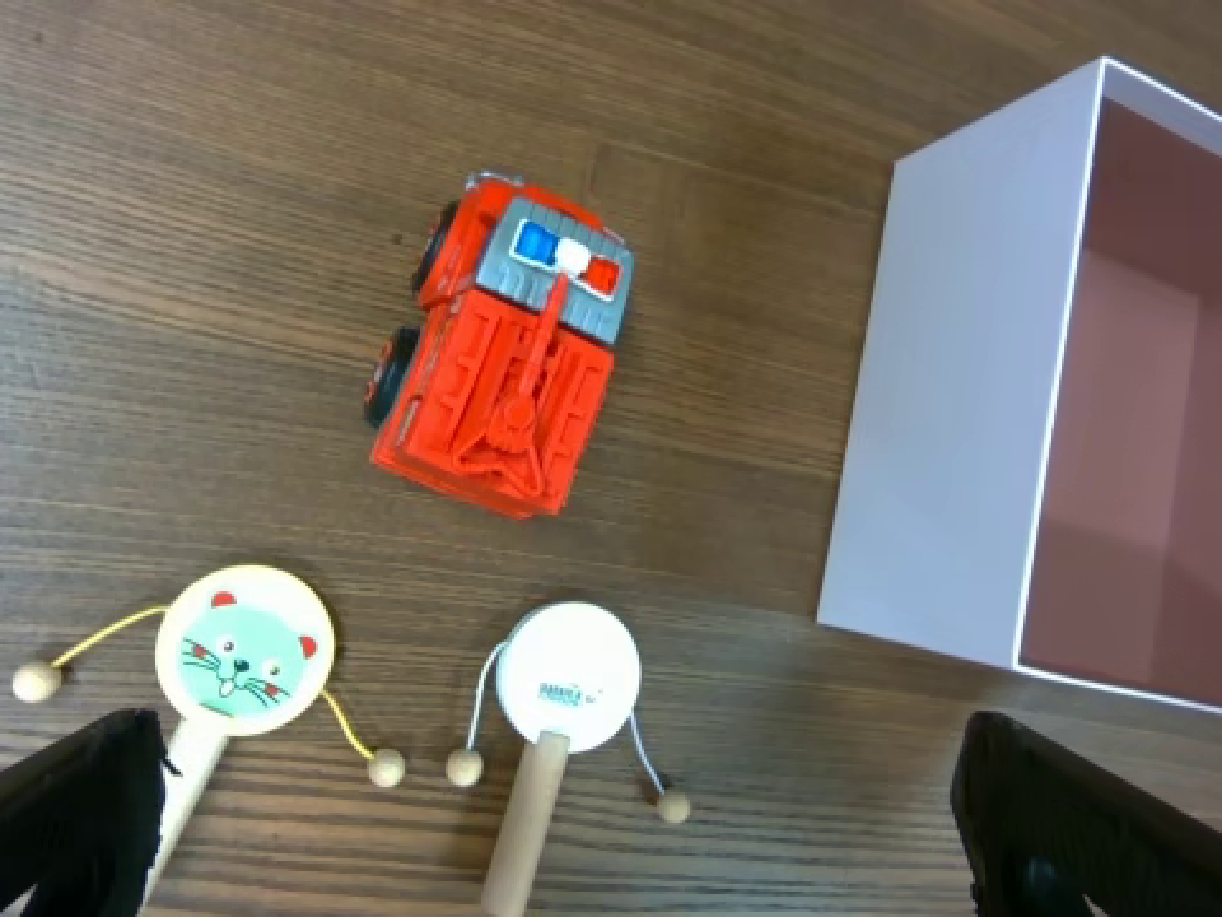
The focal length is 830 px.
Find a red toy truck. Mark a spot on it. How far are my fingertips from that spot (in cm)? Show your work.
Where the fingertips would meet: pixel (556, 752), depth ~ 9.5 cm
Red toy truck: pixel (487, 393), depth ~ 20.9 cm
Forward = object depth - fingertip depth = 20.9 - 9.5 = 11.4 cm
Right of the fingertips ~ -1.8 cm
Down from the fingertips ~ -5.1 cm
Distance = sqrt(forward**2 + right**2 + down**2) = sqrt(11.4**2 + (-1.8)**2 + (-5.1)**2) = 12.6 cm
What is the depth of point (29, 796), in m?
0.072
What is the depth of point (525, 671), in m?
0.271
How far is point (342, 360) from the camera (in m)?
0.264
